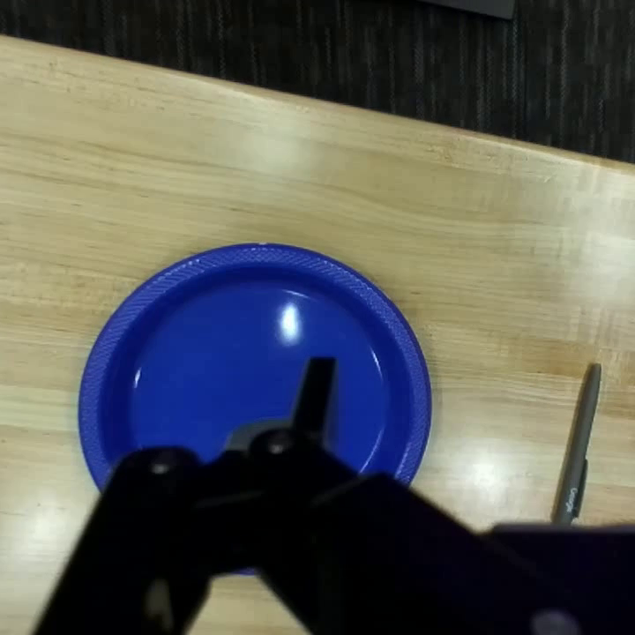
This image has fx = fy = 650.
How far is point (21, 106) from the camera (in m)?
0.387
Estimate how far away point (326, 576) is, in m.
0.096
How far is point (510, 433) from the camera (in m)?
0.472
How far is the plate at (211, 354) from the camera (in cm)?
40.3
